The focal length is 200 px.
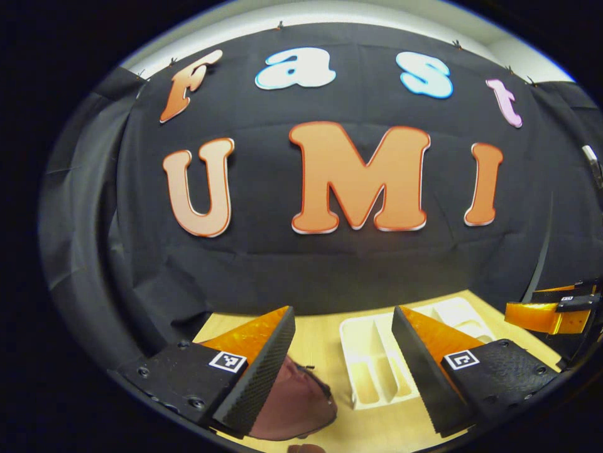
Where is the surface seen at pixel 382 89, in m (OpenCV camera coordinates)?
(0.204, -0.447, 0.407)

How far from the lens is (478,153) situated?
0.40 meters

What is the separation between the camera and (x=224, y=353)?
0.07 m

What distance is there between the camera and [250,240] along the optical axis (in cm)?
56.1

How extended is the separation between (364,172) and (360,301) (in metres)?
0.47

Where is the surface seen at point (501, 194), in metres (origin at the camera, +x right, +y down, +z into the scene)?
(0.688, -0.139, 0.431)

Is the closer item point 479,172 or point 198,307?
point 479,172

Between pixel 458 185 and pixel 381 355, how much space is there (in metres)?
0.60

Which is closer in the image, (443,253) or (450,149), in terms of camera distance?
(450,149)

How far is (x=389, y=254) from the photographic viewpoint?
53.5cm

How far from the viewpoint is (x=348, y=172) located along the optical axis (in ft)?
1.53

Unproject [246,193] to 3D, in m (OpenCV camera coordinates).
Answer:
(-0.152, -0.101, 0.527)

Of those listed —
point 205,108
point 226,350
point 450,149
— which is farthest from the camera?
point 205,108

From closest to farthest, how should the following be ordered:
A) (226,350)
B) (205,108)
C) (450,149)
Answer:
(226,350), (450,149), (205,108)

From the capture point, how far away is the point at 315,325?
2.067 ft

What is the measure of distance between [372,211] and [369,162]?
0.14 meters

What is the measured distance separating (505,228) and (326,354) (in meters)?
0.84

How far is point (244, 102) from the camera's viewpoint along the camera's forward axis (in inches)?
18.53

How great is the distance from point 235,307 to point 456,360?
73.9cm

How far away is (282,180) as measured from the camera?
1.653 feet

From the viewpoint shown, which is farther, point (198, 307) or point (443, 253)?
point (198, 307)

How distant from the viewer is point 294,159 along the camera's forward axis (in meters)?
0.49

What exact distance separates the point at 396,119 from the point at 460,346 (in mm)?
564
